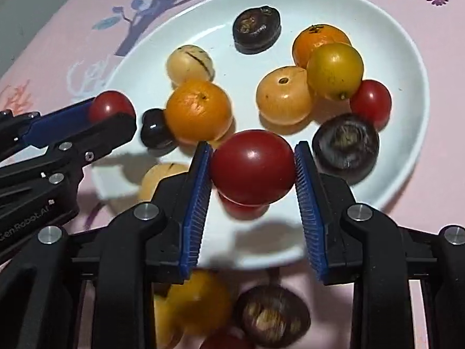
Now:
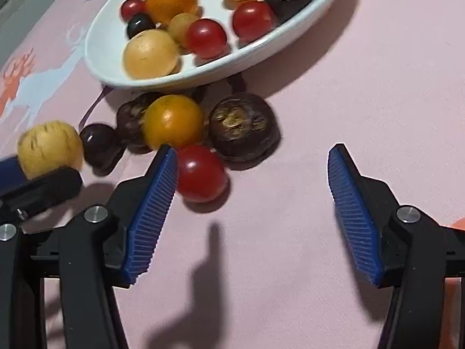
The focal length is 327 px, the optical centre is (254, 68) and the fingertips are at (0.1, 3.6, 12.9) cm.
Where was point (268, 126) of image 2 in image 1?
[301, 330]
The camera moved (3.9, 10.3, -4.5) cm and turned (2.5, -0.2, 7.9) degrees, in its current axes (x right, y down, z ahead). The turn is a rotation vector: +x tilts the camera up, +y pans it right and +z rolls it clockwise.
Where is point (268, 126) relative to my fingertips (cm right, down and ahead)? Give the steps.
In image 1: (301, 330)
Lens distortion: too large to triangulate
Estimated depth: about 16.8 cm
Right of the camera = (x - centre x) * depth / focal length = (268 - 254) * 16.8 / 327 = 0.7 cm
Down from the camera = (y - centre y) * depth / focal length = (126 - 68) * 16.8 / 327 = 3.0 cm
From the fingertips = (right, down, depth) - fingertips = (0.7, 3.0, 16.8) - (0.1, 3.6, 12.9) = (0.6, -0.6, 3.9) cm
Between the fingers? no
